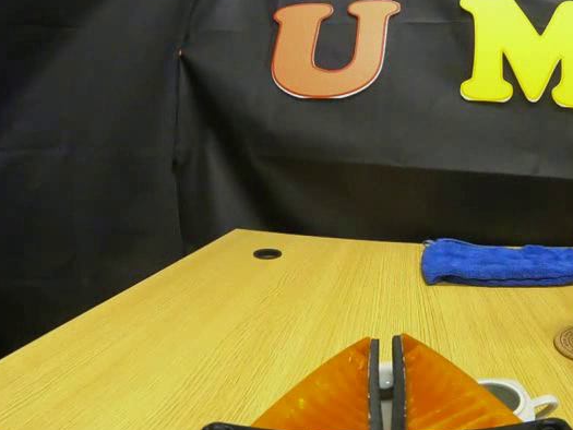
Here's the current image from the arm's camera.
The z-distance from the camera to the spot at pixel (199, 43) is 83 cm.
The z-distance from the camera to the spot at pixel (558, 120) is 52 cm.
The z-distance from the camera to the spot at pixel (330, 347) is 34 cm.
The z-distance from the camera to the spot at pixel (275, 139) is 79 cm.
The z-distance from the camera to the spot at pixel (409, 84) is 66 cm.
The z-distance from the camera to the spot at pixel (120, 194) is 79 cm.
